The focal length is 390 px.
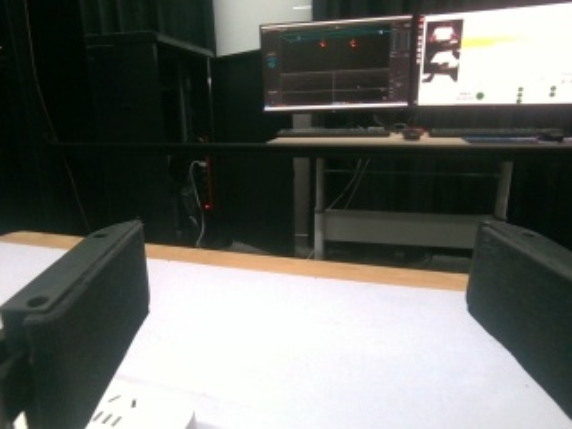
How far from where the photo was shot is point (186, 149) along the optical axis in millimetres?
1245

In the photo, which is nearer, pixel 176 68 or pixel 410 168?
pixel 176 68

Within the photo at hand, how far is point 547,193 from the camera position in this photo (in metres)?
1.977

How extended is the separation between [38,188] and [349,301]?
4.924ft

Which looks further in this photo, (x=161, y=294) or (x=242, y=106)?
(x=242, y=106)

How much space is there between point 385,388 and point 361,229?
161.9 centimetres

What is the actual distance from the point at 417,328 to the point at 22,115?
1604 millimetres

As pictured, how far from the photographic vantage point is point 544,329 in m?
0.076

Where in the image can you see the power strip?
(142, 415)

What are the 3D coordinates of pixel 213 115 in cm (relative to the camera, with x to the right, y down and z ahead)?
(-43.7, -59.6, 231.5)

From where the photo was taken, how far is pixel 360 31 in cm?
161.8

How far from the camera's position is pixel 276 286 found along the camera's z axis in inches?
17.79

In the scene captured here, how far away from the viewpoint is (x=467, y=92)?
1577 millimetres

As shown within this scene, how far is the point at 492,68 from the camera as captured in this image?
1.529m

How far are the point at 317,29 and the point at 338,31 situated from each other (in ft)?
0.296

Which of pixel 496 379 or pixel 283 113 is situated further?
pixel 283 113

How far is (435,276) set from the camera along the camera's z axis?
50.3 cm

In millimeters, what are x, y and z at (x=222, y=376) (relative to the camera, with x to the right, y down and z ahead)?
(-49, 125, 297)
